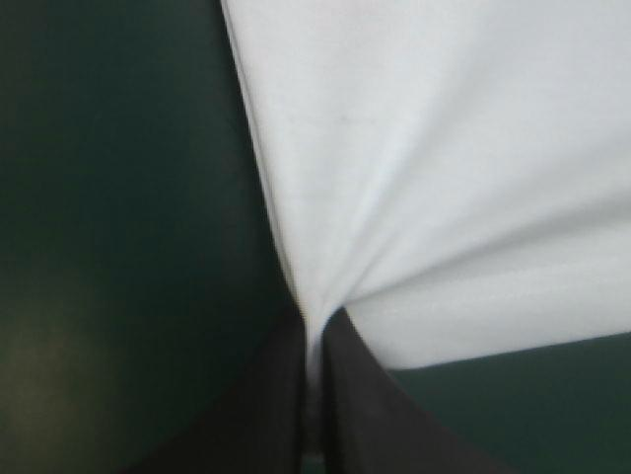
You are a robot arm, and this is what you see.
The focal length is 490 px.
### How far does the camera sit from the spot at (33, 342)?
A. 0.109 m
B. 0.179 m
B

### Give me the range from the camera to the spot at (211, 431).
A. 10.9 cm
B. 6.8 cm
B

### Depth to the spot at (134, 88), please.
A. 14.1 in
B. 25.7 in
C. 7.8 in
C

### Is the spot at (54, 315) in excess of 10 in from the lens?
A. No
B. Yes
A

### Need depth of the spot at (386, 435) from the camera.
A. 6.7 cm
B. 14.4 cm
A

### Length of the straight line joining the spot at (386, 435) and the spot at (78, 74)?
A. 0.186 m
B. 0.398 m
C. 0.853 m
A

